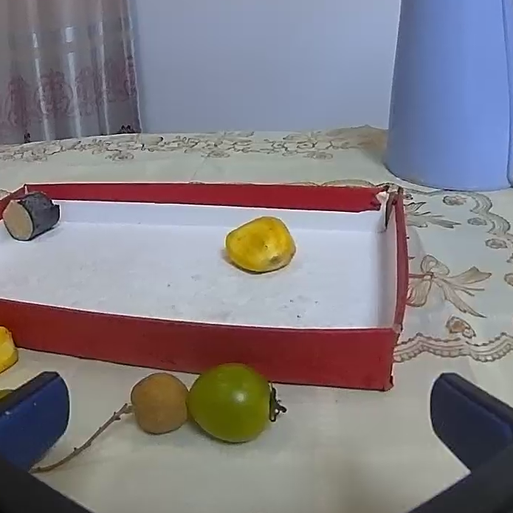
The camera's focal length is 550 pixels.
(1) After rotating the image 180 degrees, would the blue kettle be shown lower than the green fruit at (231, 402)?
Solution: Yes.
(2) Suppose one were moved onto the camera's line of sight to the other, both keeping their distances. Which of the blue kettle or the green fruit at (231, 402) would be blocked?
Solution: The blue kettle.
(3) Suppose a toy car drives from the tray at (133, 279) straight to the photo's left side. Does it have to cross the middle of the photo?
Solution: No.
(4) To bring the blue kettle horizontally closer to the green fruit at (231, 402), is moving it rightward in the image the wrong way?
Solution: Yes.
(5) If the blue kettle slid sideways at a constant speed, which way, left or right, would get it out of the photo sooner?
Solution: Right.
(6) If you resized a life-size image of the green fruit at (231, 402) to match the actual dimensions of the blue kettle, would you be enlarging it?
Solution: Yes.
